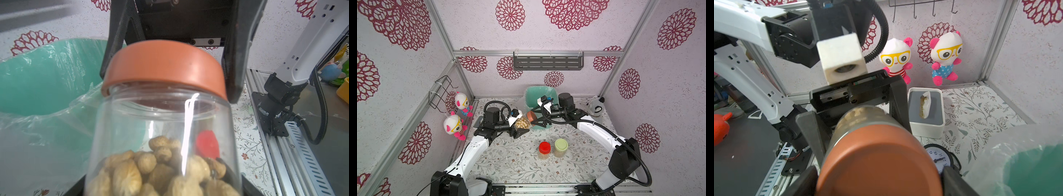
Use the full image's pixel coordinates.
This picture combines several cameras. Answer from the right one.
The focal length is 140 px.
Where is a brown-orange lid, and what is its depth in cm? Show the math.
Pixel: (876, 174)
Endpoints: (819, 174), (938, 174)
Span in pixels = 938 − 819 = 119 px
Real span ≈ 6.8 cm
Distance = focal length × real span / span in pixels = 140 × 6.8 / 119 = 8.0 cm
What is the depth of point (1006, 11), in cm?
51.6
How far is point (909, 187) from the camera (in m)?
0.082
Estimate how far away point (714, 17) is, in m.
0.232
